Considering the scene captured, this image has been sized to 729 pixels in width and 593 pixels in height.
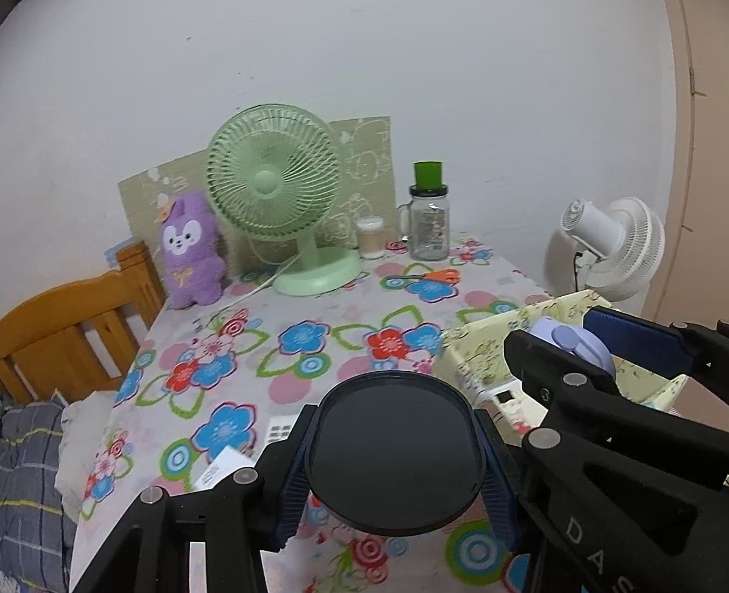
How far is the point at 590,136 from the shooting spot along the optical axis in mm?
690

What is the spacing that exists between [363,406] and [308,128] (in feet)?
1.336

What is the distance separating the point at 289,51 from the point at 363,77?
0.530ft

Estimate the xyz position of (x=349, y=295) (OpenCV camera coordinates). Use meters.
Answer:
(-0.024, -0.001, 0.548)

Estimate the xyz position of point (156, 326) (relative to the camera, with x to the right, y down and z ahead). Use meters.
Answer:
(-0.408, 0.049, 0.556)

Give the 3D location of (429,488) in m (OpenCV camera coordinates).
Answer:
(0.018, 0.054, 0.081)

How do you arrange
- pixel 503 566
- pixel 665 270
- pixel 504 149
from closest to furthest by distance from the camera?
pixel 503 566, pixel 504 149, pixel 665 270

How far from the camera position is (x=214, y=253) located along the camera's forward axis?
60.1 cm

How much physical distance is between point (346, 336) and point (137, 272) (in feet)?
1.656

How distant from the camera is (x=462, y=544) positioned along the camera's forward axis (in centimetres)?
19.3

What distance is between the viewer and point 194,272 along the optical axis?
22.44 inches

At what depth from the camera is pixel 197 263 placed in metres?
0.571

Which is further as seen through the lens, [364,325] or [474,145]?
[474,145]

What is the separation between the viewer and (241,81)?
1.708 feet

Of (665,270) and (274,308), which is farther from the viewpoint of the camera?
(665,270)

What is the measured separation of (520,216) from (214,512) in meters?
0.880

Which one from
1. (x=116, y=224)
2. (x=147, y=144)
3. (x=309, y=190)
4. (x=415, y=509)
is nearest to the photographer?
(x=415, y=509)

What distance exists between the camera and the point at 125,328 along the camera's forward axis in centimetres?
66.3

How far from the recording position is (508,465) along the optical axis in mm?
73

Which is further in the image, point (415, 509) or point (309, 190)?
point (309, 190)

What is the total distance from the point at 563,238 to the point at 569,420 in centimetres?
95.5

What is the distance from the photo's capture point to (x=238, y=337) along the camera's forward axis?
1.593ft

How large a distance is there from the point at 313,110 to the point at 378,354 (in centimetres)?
49.1
